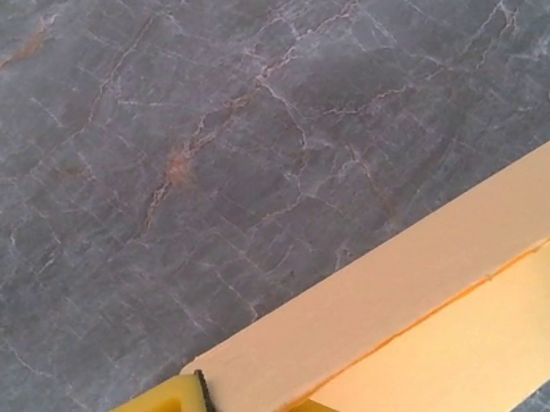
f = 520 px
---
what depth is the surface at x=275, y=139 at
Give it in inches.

10.0 inches.

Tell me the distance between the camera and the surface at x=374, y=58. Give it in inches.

10.8 inches.

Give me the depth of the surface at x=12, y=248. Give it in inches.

8.6 inches.

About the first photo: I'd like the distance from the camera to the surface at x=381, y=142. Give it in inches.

10.3 inches.

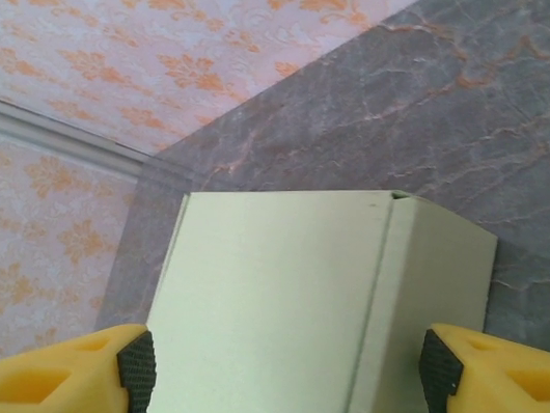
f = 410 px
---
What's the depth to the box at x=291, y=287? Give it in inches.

4.9 inches.

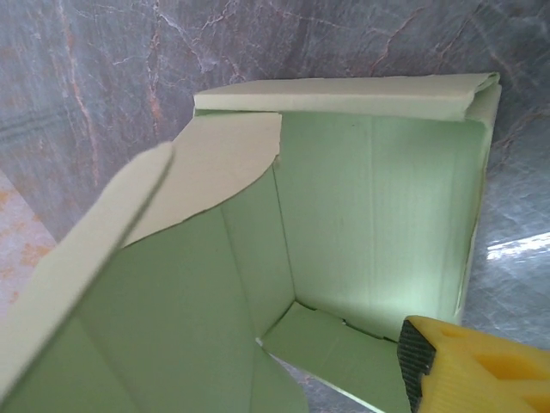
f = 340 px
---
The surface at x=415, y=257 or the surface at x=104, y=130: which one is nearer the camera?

The surface at x=415, y=257.

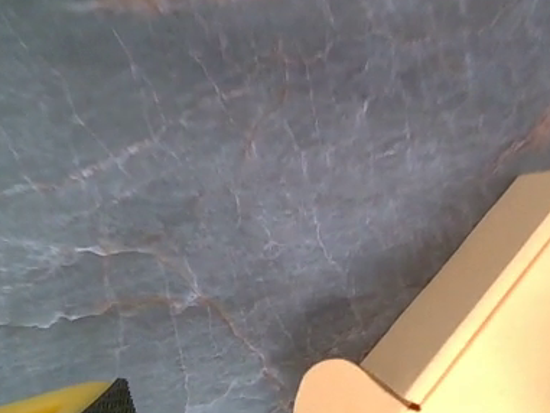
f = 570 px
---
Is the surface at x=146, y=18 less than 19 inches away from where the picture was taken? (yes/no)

Yes.

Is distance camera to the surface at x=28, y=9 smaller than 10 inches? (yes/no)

Yes.

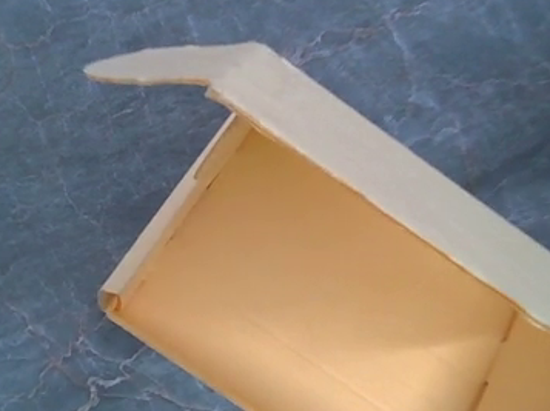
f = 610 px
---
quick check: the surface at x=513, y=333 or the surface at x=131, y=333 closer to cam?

The surface at x=131, y=333.

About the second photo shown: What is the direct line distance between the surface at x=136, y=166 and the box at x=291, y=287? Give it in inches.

18.9 inches.

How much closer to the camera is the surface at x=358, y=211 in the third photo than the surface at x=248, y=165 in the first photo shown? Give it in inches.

3.4 inches.

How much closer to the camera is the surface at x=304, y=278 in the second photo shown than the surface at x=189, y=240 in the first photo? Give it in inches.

4.4 inches.

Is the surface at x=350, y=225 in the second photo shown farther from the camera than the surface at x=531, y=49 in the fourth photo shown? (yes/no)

No.

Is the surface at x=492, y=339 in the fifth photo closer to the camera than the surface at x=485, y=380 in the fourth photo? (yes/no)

No.

